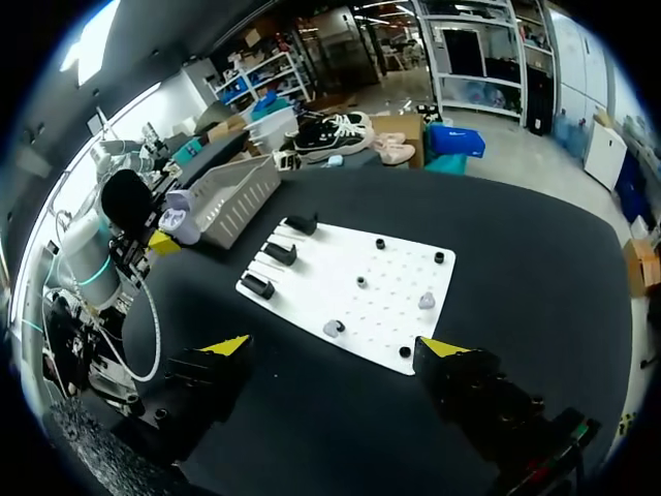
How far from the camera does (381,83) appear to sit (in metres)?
3.621

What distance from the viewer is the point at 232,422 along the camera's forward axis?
21.1cm

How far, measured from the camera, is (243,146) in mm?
1285

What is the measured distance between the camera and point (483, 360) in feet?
0.200

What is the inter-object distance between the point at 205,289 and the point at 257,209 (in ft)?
0.701

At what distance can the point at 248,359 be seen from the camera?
93 mm

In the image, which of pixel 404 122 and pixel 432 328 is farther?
pixel 404 122

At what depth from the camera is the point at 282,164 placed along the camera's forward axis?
0.889 m

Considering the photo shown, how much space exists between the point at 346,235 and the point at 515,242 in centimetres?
25.4

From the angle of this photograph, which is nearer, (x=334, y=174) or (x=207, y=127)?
(x=334, y=174)

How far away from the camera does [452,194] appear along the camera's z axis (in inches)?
12.24

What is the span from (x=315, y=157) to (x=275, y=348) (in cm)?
68.5

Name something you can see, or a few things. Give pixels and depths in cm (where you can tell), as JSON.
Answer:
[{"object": "white board", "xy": [341, 271], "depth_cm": 28.9}, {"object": "lavender earbud case", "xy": [178, 219], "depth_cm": 16.0}, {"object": "black table", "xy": [537, 259]}, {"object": "grey basket", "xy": [235, 188]}]

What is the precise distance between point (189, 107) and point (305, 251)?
5264 millimetres

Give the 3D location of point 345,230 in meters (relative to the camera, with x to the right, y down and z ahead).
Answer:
(0.016, -0.043, 0.328)

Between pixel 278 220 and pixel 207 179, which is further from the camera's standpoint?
pixel 207 179

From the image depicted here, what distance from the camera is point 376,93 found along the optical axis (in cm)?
312.9

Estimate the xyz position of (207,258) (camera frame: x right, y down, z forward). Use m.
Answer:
(-0.290, -0.001, 0.433)
